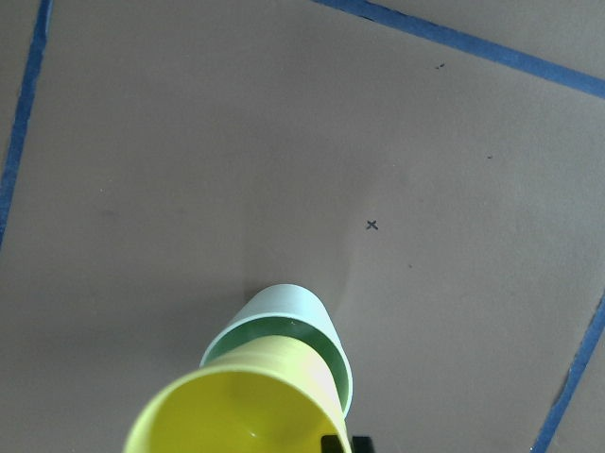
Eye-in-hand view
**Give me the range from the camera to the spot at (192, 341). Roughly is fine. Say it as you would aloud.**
Thirty centimetres.

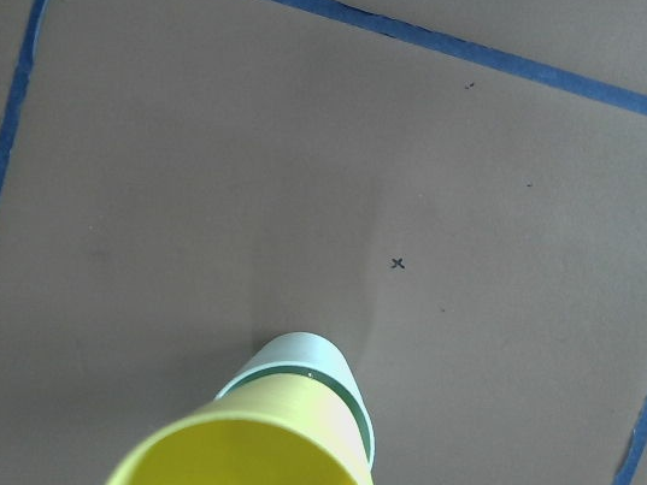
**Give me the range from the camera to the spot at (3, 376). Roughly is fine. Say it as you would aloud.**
Thirty-three centimetres.

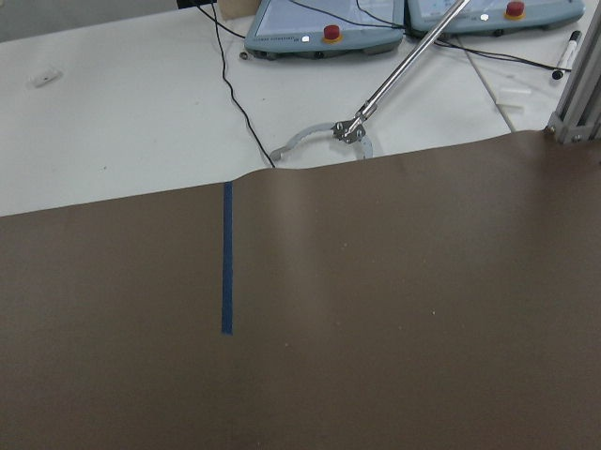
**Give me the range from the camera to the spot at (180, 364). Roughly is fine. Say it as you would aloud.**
Thirty-eight centimetres.

